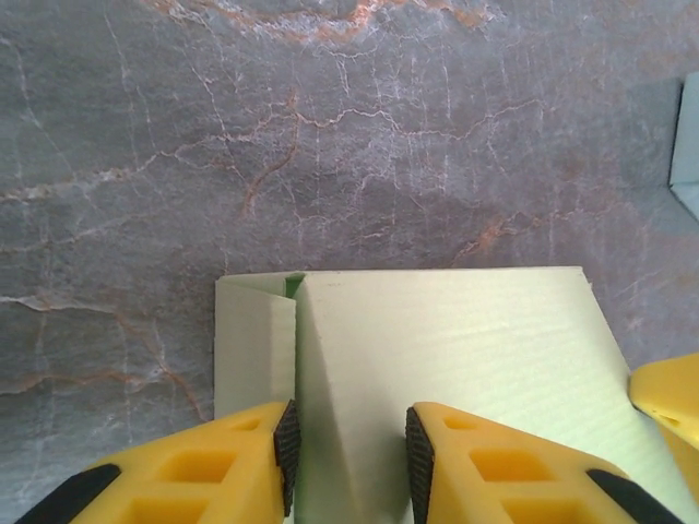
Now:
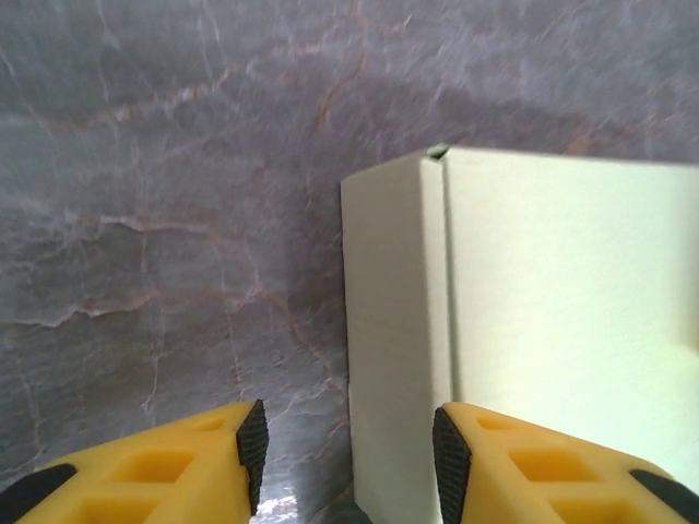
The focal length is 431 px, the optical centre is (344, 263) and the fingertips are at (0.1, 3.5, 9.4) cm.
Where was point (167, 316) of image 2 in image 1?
[59, 397]
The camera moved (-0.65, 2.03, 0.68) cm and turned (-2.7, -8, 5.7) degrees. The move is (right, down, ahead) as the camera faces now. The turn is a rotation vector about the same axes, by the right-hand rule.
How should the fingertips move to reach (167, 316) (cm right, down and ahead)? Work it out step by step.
Match in image 1: (59, 397)
Lens distortion: small
Corrected for the turn = (59, 397) rotated by (2.7, 8, -5.7) degrees = (154, 388)
Parallax in y = 388 - 316 = 72 px
Pixels from centre = 388 - 263 = 125 px
Depth = (focal length * move down - pixels from centre * move ahead) / parallax = (431 * 2.03 - 125 * 0.68) / 72 = (874.93 - 85) / 72 = 789.93 / 72 = 11.0 cm
Right of the camera = (x - centre x) * depth / focal length = (167 - 344) * 11.0 / 431 = -4.5 cm
Down from the camera = (y - centre y) * depth / focal length = (316 - 263) * 11.0 / 431 = 1.4 cm
From the fingertips = (right, down, depth) - fingertips = (-4.5, 1.4, 11.0) - (0.1, 3.5, 9.4) = (-4.6, -2.1, 1.6) cm
Would closing now pinch that exact spot? no
